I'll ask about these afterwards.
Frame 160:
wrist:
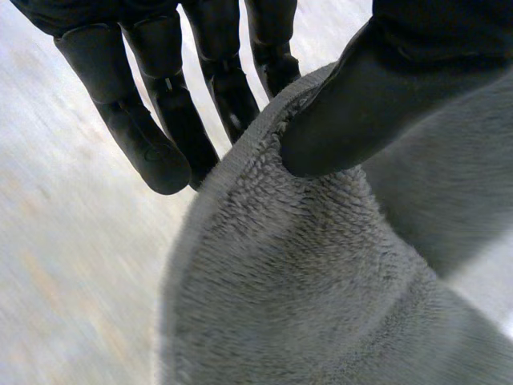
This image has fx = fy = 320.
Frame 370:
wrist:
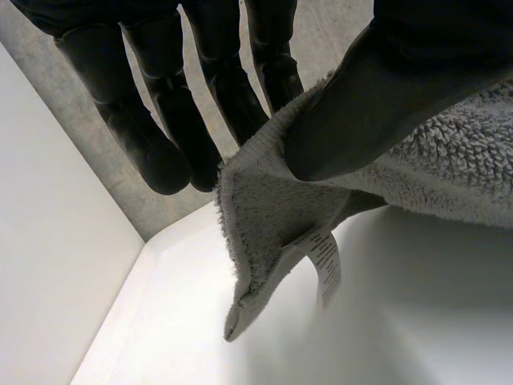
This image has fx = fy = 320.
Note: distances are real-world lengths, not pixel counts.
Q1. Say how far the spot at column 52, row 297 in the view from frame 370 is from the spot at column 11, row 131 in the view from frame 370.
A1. 28 centimetres

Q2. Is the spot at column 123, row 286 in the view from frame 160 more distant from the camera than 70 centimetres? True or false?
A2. False

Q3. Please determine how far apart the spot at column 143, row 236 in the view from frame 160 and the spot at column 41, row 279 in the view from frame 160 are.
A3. 18 centimetres

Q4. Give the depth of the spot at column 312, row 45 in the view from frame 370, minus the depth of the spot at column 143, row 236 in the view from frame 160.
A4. 10 centimetres

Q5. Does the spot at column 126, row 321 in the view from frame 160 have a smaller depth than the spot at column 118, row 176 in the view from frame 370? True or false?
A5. True

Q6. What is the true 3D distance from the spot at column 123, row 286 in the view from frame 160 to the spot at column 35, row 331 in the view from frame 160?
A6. 15 centimetres

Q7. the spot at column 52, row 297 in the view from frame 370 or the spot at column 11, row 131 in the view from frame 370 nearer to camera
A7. The spot at column 52, row 297 in the view from frame 370

